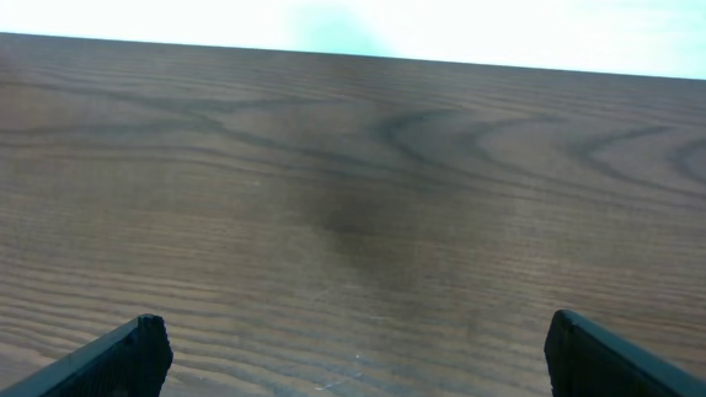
<question>distance from camera to the surface at [599, 196] (inches)?</question>
<answer>approx. 15.0 in</answer>
<question>In terms of distance to the camera, which is greater: the surface at [47, 94] or the surface at [139, 337]?</question>
<answer>the surface at [47, 94]</answer>
<question>In three-dimensional space, how far apart are the surface at [308, 248] and the surface at [261, 256] (inches)?</question>
<answer>approx. 1.7 in</answer>
